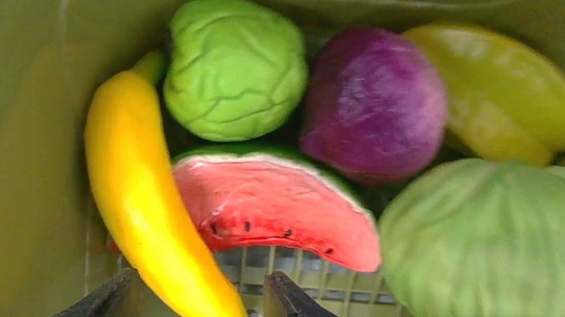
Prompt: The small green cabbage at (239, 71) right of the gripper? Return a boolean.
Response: true

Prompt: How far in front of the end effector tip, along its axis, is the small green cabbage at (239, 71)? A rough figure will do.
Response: 9 centimetres

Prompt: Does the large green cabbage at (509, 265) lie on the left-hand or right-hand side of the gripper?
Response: right

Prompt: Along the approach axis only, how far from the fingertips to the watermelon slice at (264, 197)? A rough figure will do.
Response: 7 centimetres

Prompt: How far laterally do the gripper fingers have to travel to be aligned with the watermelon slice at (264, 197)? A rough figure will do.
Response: right 3 centimetres

